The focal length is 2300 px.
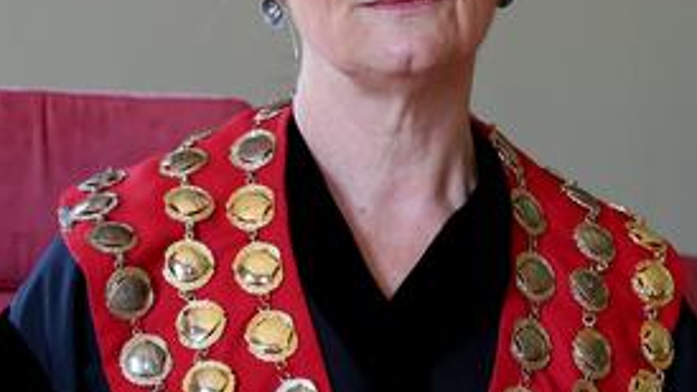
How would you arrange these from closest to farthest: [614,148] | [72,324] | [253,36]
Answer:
[72,324]
[253,36]
[614,148]

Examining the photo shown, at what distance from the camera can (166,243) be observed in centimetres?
169

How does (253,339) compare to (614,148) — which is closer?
(253,339)

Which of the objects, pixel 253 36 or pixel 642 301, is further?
pixel 253 36

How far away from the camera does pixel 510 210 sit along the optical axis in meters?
1.80

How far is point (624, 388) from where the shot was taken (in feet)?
5.80

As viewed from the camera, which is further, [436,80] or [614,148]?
[614,148]

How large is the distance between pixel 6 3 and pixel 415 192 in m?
0.96

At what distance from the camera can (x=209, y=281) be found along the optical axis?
1678 mm

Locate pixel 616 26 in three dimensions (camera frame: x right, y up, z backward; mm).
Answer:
(403, 254, -3441)

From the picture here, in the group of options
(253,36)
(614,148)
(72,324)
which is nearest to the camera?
(72,324)

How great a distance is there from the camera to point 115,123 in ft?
6.64

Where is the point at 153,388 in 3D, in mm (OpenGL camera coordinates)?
(-136, -135, -1637)

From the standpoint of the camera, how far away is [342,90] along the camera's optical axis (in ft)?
5.66

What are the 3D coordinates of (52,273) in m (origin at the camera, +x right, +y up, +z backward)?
(-0.21, -0.06, -1.67)

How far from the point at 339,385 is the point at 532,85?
168 cm

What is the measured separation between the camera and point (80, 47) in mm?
2679

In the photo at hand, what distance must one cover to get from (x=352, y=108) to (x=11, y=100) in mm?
395

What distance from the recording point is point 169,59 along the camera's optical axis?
2.78m

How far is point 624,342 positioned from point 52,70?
1.05 meters

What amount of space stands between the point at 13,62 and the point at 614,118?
115 cm

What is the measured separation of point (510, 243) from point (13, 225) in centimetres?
45

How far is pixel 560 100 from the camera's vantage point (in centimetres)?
333
